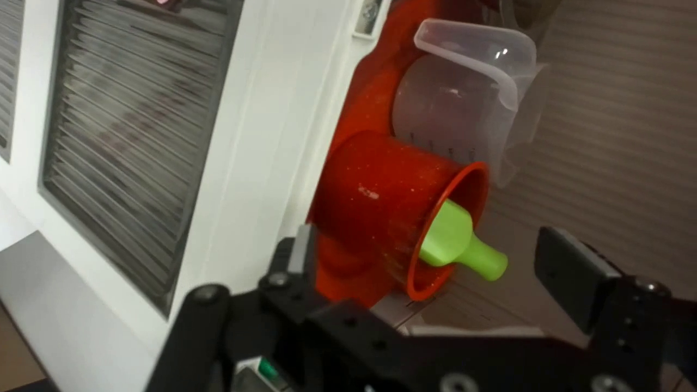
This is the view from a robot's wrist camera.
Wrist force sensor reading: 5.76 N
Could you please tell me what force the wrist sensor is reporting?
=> The wrist sensor is reporting a force of 5.76 N.
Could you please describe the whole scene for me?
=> A red cup lies on its side with a bright green object poking out of its opening, and a translucent container with a handle is next to it. To the left is a white frame with grey ribbed panels, and to the right is a brownish ribbed surface. Black gripper parts are visible along the bottom of the view.
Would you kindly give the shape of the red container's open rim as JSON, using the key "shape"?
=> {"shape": "round"}
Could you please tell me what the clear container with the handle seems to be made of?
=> Translucent plastic
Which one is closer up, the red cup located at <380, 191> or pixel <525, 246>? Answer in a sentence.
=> Out of the red cup located at <380, 191> and pixel <525, 246>, closest to the camera is the red cup located at <380, 191>.
